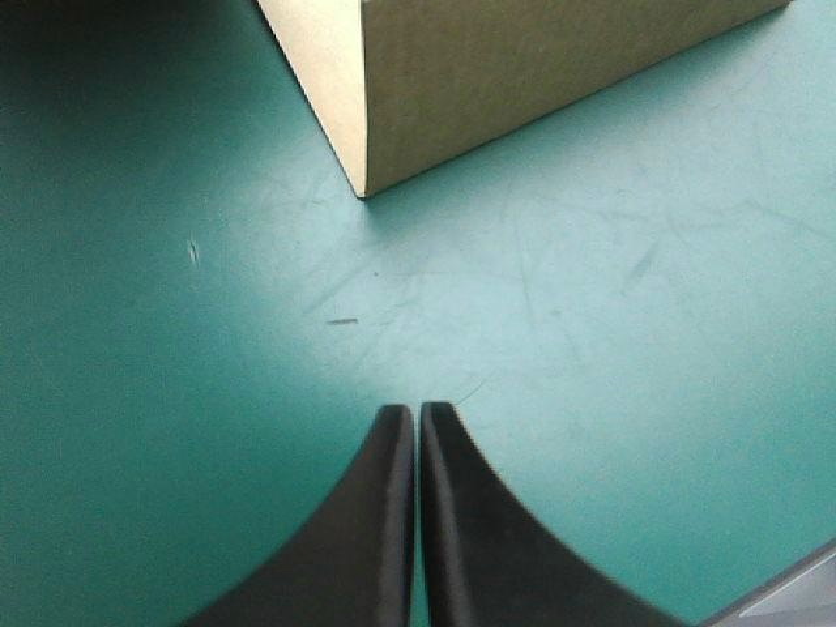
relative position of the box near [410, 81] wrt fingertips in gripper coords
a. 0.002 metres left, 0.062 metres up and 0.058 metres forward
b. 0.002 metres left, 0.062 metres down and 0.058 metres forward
a. 0.002 metres left, 0.062 metres up and 0.058 metres forward
